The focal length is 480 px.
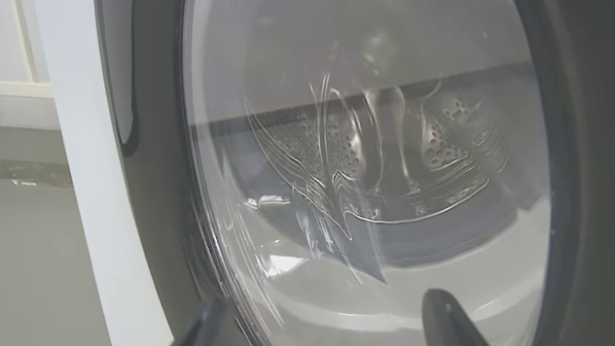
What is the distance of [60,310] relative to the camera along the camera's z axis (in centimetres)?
82.2

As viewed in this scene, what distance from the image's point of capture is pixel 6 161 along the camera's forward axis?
115.6 cm

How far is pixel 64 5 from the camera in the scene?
39.7 centimetres

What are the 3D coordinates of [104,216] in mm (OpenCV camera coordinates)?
(-194, 43, 472)

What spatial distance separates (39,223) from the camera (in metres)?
1.070

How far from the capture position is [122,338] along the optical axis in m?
0.532

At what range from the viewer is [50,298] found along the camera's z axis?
0.849 m

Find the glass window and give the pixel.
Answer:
(362, 173)

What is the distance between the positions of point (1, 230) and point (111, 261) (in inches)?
27.59

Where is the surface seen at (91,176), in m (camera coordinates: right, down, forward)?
(-0.197, 0.005, 0.456)

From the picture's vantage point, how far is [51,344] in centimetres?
74.9

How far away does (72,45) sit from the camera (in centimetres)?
41.0
